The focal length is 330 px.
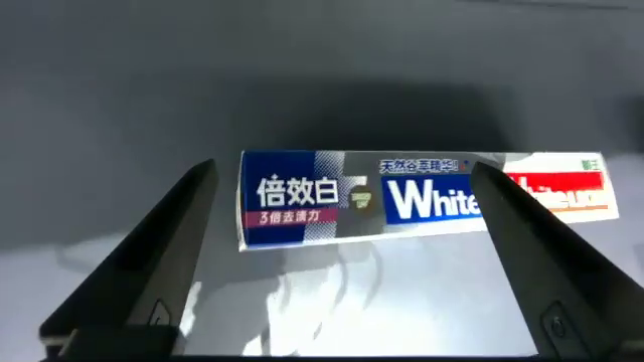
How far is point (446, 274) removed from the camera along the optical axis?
22.2cm

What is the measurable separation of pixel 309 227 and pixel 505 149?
0.187m

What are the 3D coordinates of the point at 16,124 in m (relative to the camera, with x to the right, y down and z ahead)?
(-0.158, -0.033, 0.170)

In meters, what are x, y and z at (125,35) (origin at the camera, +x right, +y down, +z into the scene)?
(-0.117, -0.091, 0.194)

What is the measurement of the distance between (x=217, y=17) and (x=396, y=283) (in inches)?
8.13

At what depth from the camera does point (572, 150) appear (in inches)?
10.45

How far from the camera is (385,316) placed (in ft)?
0.674

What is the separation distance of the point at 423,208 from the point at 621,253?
0.662 ft

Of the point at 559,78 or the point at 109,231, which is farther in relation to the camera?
the point at 559,78

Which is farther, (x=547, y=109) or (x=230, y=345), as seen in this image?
(x=547, y=109)

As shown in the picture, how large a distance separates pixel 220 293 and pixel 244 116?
0.105 metres

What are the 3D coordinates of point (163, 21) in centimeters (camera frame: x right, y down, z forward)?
(-9.8, -10.3, 20.2)

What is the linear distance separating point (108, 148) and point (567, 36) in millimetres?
381

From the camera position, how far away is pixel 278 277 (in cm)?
19.0

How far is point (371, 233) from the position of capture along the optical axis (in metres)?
0.154

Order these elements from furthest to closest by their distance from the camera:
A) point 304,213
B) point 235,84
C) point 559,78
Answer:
point 559,78
point 235,84
point 304,213

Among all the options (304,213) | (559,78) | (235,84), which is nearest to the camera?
(304,213)

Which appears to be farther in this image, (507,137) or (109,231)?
(507,137)

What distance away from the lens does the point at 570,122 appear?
0.272 metres

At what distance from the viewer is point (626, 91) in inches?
11.87

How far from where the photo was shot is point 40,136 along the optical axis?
0.562 feet

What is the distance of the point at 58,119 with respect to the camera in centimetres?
17.6

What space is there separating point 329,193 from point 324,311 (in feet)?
0.268
